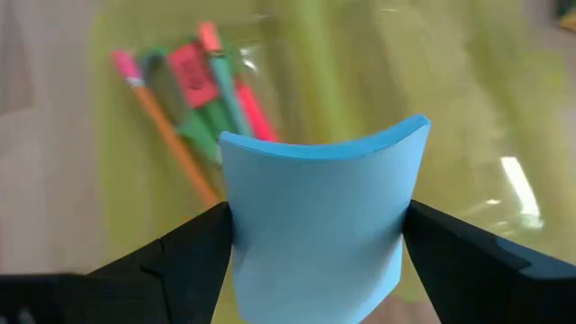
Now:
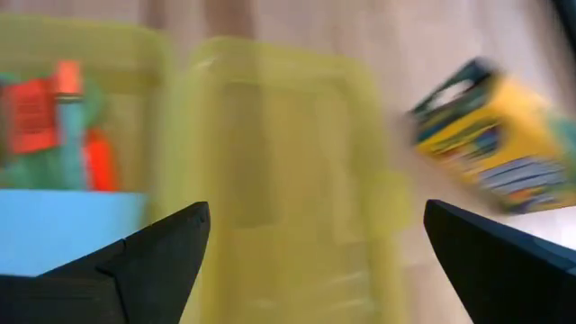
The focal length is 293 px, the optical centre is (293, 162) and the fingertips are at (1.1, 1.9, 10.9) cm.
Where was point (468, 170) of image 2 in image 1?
out of view
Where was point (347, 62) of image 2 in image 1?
out of view
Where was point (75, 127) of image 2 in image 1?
[226, 78]
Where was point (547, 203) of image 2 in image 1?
out of view
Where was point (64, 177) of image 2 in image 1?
[230, 122]
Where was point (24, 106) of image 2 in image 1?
[185, 68]
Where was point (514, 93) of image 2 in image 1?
out of view
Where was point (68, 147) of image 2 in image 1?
[227, 95]
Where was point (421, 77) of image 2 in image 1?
out of view
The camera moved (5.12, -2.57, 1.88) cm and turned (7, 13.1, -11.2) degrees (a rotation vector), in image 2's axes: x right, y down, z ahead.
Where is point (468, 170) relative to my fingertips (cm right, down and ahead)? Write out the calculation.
Match in image 1: out of view, so can't triangulate
Depth ≈ 22.4 cm
Right of the camera = (x - centre x) · depth / focal length = (468 - 293) · 22.4 / 293 = 13.4 cm
Down from the camera = (y - centre y) · depth / focal length = (170 - 162) · 22.4 / 293 = 0.6 cm
Offset = (right, down, depth) - fingertips = (13.4, 0.6, 22.4) - (1.1, 1.9, 10.9) = (12.3, -1.3, 11.5) cm
Would closing now pinch that exact spot? no
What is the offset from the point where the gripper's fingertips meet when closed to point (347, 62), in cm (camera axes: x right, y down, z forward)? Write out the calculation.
Match in image 1: out of view, so can't triangulate
Depth ≈ 24.4 cm
Right of the camera = (x - centre x) · depth / focal length = (347 - 293) · 24.4 / 293 = 4.5 cm
Down from the camera = (y - centre y) · depth / focal length = (62 - 162) · 24.4 / 293 = -8.3 cm
Offset = (right, down, depth) - fingertips = (4.5, -8.3, 24.4) - (1.1, 1.9, 10.9) = (3.4, -10.2, 13.5) cm
Would closing now pinch that exact spot? no
